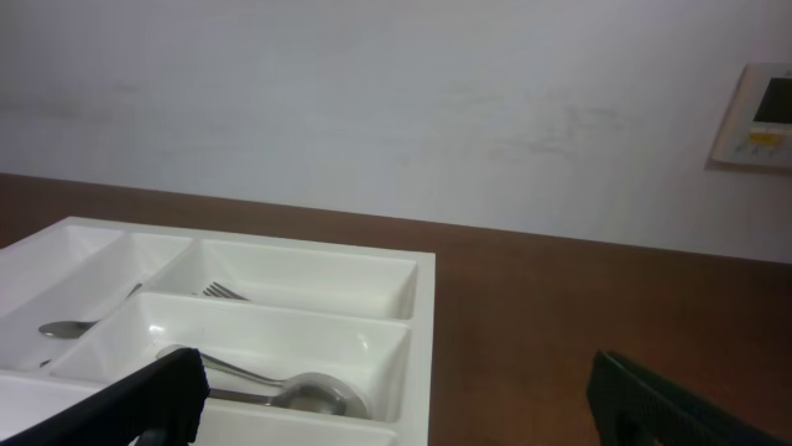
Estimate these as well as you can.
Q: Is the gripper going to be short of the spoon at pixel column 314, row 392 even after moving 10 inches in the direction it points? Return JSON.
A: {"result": false}
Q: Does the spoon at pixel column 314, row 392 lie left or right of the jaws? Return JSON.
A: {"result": "left"}
